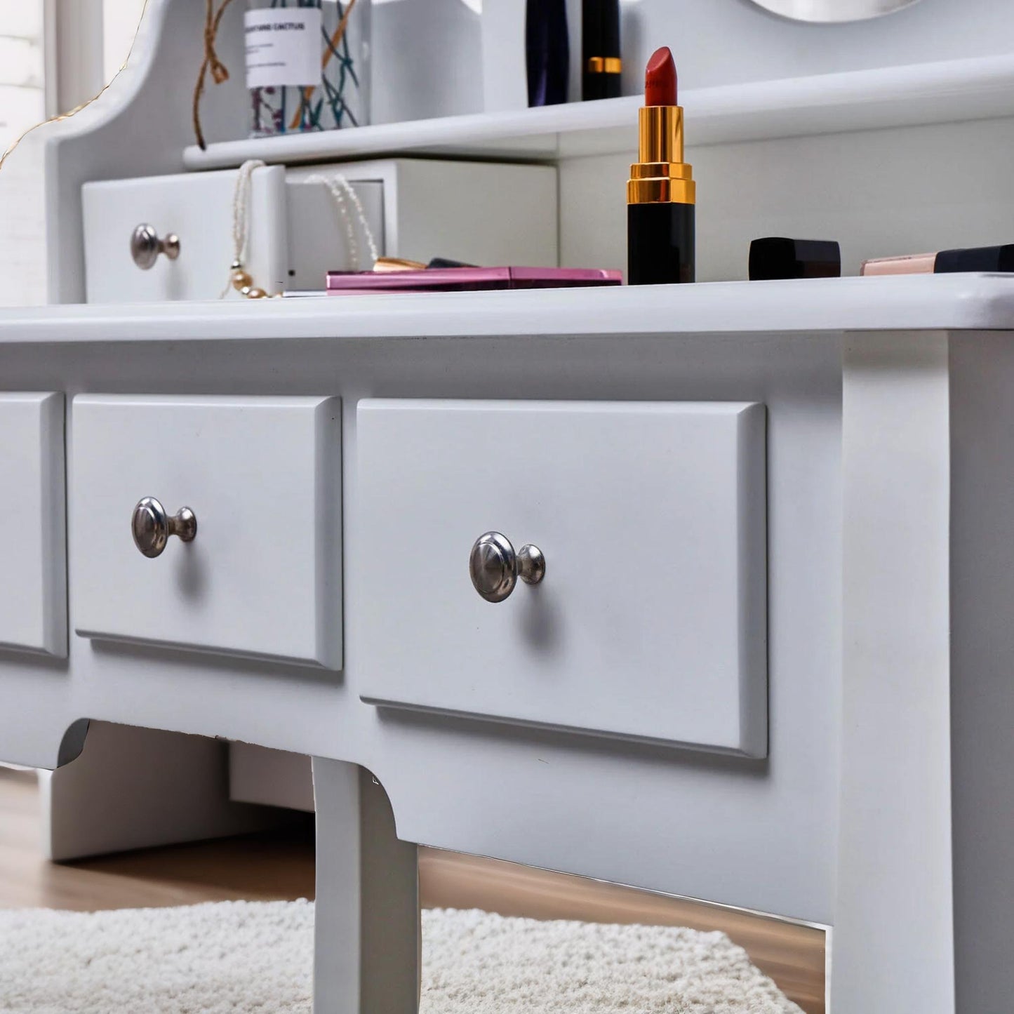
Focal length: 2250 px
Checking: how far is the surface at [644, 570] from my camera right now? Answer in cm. approx. 72.4 cm
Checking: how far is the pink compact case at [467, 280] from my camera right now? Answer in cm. approx. 86.9 cm
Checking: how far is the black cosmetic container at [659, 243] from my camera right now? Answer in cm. approx. 83.1 cm
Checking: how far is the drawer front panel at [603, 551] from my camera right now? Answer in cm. approx. 73.2 cm
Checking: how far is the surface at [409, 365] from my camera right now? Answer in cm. approx. 78.2 cm
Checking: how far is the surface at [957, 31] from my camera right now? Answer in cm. approx. 102.5 cm
